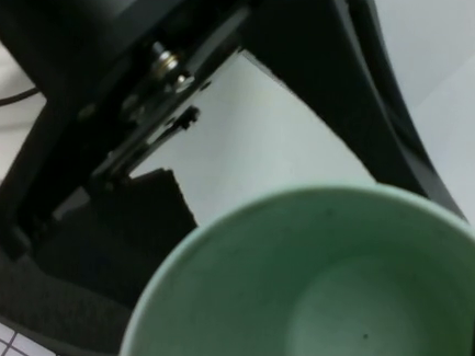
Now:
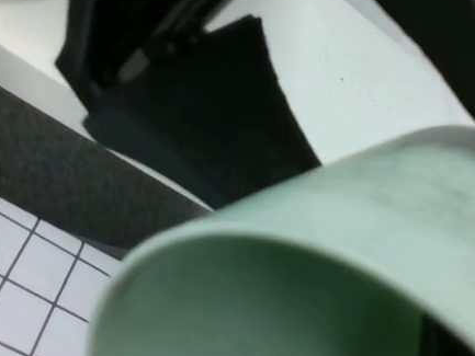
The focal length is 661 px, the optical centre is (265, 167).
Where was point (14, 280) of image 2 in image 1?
out of view
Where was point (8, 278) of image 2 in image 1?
out of view
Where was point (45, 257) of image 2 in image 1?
out of view
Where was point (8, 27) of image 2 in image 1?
out of view
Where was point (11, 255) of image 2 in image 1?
out of view
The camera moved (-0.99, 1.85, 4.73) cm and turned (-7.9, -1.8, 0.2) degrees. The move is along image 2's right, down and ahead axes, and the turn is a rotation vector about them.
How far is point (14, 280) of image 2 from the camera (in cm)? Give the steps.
Match in image 1: out of view, so can't triangulate
Depth by eye ≈ 45.9 cm
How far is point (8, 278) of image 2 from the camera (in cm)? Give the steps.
Match in image 1: out of view, so can't triangulate
Depth by eye ≈ 45.7 cm
